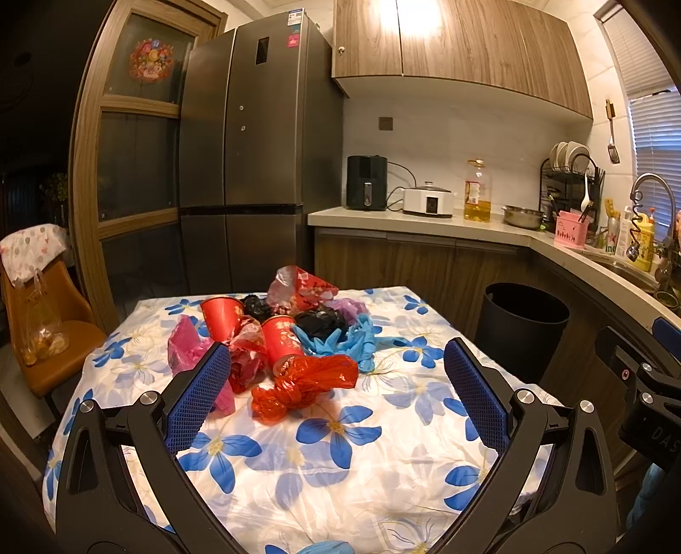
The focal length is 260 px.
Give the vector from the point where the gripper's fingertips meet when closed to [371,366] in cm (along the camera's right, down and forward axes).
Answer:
(5.3, 11.1, 24.9)

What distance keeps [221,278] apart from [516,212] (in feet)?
5.238

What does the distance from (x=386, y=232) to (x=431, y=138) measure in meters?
0.797

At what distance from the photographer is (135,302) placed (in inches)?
40.45

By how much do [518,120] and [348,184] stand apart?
120.9 cm

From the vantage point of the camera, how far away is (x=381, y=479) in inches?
8.25

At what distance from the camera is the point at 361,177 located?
1.302 metres

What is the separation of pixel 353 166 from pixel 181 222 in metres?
0.974

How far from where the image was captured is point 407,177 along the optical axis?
1.456 meters

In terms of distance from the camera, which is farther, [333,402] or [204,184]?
[204,184]

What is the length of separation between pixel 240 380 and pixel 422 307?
473 millimetres

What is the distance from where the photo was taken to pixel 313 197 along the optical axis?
1154 millimetres

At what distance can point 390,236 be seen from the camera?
1.060 metres

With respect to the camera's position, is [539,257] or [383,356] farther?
[539,257]

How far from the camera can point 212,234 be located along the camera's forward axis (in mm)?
1143

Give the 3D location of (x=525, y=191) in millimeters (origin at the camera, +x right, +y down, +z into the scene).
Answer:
(1185, -508, 1271)

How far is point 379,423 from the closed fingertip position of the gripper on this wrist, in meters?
0.226

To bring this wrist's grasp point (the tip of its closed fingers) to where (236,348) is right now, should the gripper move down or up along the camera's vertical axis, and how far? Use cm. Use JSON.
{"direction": "down", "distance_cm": 6.0}

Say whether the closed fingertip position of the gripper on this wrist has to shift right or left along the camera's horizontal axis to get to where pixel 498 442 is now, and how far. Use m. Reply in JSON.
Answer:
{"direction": "right", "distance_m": 0.052}

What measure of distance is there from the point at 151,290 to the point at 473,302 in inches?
63.11

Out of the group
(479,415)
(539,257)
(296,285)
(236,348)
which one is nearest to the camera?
(479,415)

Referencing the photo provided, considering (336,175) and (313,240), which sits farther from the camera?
(336,175)

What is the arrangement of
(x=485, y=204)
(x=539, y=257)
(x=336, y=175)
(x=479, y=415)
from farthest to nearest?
(x=336, y=175) → (x=485, y=204) → (x=539, y=257) → (x=479, y=415)

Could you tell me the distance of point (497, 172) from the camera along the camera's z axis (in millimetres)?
1296

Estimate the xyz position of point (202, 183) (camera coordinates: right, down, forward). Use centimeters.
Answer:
(-65.2, -42.3, 108.1)

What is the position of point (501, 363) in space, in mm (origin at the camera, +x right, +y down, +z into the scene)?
(337, 188, 432)

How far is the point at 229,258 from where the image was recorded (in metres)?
1.152
